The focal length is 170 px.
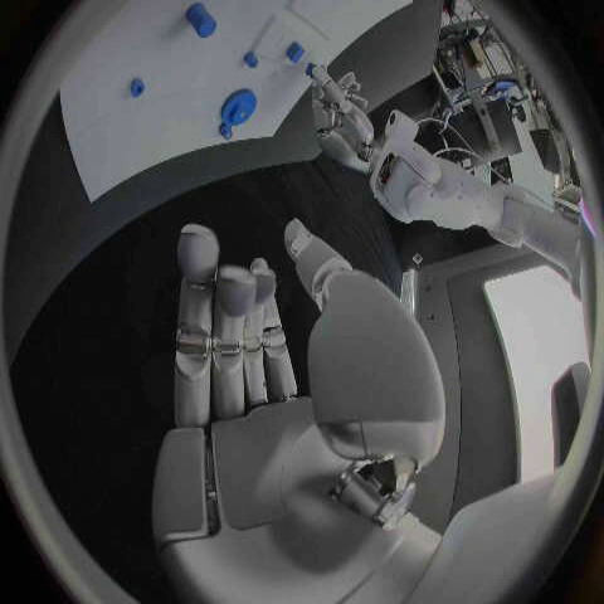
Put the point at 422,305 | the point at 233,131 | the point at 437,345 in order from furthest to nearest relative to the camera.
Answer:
the point at 422,305, the point at 437,345, the point at 233,131

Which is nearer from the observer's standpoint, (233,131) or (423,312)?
(233,131)

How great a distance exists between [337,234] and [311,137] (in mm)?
927

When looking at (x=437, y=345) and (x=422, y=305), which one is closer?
(x=437, y=345)

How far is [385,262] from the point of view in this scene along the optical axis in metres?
2.12

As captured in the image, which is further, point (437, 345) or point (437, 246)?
point (437, 246)

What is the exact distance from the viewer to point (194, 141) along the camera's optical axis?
0.19 metres

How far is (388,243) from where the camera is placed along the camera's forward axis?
2.29 meters

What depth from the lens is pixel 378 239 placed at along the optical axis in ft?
6.55

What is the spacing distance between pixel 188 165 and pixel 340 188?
150.3 centimetres

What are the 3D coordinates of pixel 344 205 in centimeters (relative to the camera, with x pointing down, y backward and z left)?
(-72.2, -146.0, -44.4)

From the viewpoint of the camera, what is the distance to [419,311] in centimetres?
191.3

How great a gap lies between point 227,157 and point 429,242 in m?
3.19

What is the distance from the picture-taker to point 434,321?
63.52 inches

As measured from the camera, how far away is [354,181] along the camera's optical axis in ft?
5.52

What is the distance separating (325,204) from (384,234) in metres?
1.41

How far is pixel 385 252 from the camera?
2168mm

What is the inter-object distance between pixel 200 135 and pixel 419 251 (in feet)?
10.91

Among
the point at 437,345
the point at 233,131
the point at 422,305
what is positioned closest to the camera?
the point at 233,131

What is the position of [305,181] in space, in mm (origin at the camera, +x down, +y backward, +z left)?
(-713, -1139, -62)

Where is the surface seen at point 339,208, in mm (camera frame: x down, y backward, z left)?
(-667, -1397, -377)

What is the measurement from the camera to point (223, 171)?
347 millimetres

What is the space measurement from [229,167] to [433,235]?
123.16 inches
